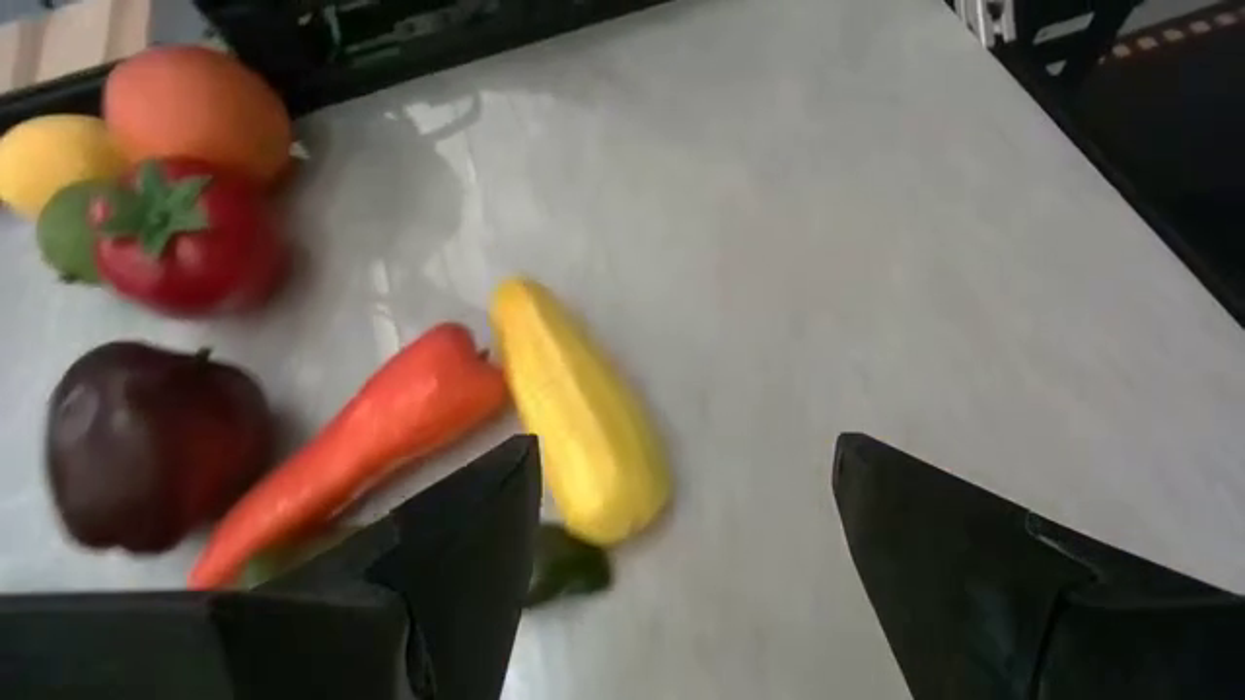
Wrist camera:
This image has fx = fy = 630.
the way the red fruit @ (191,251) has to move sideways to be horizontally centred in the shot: right.
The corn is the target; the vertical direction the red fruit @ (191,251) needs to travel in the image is down.
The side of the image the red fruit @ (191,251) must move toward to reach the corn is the right.
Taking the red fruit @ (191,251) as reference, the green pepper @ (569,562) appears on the right side in the photo.
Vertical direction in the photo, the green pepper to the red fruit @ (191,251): up.
